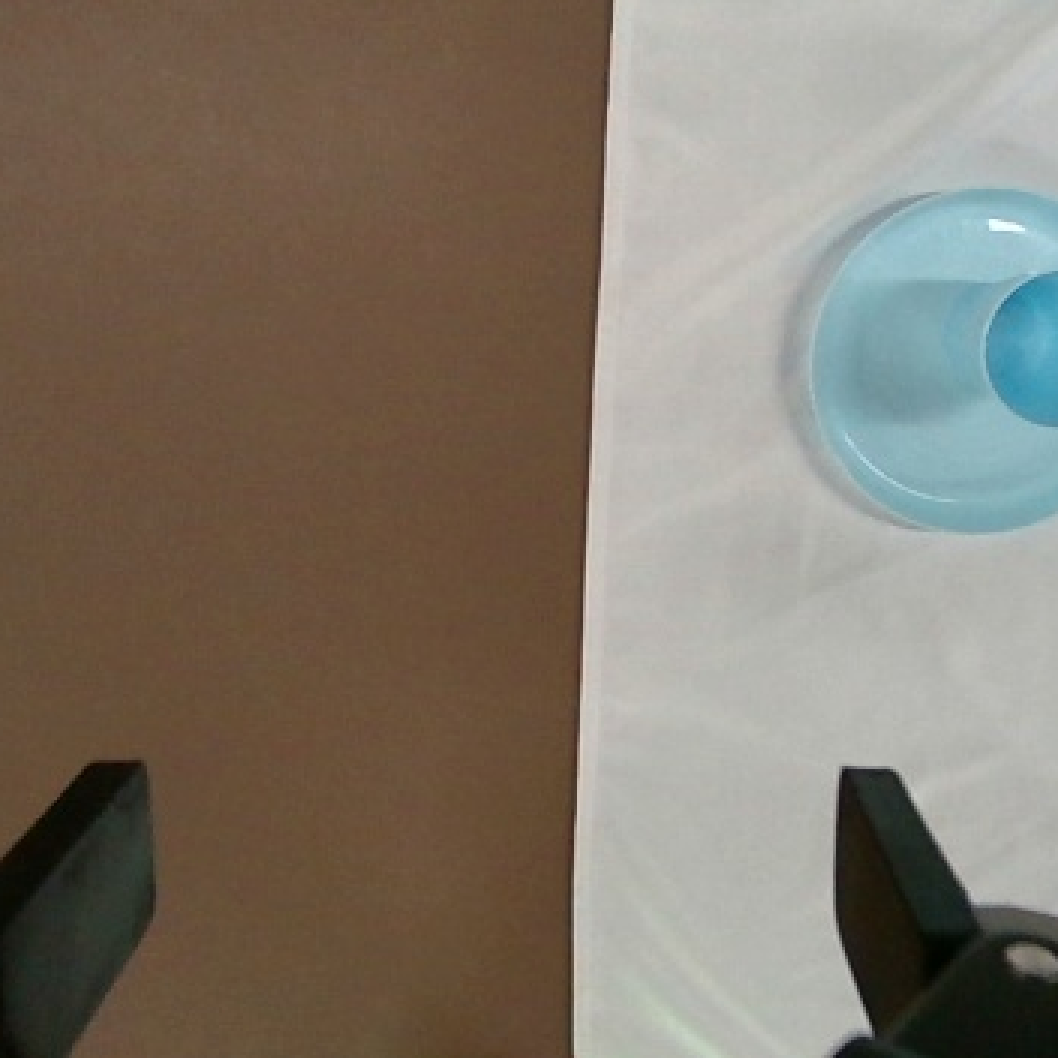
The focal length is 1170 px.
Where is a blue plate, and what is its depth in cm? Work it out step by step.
Position in the image: (966, 470)
Endpoints: (982, 190), (982, 530)
Size in pixels = 530 − 190 = 340 px
Physical size ≈ 18.3 cm
Distance from the camera = focal length × physical size ÷ size in pixels = 1170 × 18.3 ÷ 340 = 63.0 cm
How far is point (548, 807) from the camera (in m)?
0.67
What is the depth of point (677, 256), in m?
0.62
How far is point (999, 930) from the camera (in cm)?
11.0
